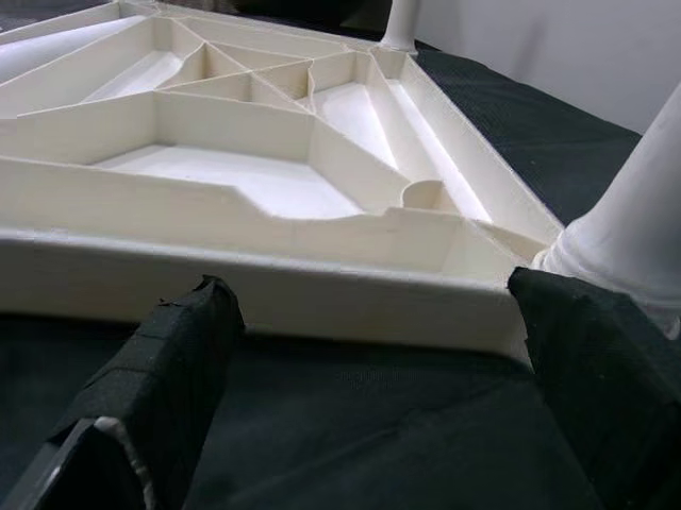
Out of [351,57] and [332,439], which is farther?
[351,57]

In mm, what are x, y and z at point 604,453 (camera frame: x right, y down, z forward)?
(42, 32, 69)

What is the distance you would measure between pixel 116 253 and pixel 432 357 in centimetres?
10.7

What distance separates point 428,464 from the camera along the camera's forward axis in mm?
125

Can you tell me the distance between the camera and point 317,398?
0.134 m

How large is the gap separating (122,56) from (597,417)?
362 millimetres

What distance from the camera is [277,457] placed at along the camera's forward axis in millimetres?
117

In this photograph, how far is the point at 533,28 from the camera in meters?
0.649

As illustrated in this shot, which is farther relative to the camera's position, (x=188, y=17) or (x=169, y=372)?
(x=188, y=17)

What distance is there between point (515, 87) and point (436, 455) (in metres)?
0.643

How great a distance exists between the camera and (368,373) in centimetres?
14.4

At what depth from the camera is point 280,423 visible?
12.5cm

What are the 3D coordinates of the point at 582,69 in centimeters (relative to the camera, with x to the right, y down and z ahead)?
(32.9, -25.5, 59.5)

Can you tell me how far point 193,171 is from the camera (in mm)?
221

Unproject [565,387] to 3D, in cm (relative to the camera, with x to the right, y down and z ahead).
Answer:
(4.1, 2.5, 8.0)

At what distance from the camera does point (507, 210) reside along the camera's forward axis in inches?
8.24

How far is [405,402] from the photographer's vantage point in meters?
0.140

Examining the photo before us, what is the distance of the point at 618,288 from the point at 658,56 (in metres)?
0.549

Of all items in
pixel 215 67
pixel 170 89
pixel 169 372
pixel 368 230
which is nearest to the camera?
pixel 169 372

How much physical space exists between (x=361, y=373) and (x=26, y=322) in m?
0.105

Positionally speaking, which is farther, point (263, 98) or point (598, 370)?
point (263, 98)

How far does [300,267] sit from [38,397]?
78mm

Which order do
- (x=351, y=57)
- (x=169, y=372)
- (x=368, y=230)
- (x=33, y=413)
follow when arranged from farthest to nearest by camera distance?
1. (x=351, y=57)
2. (x=368, y=230)
3. (x=33, y=413)
4. (x=169, y=372)
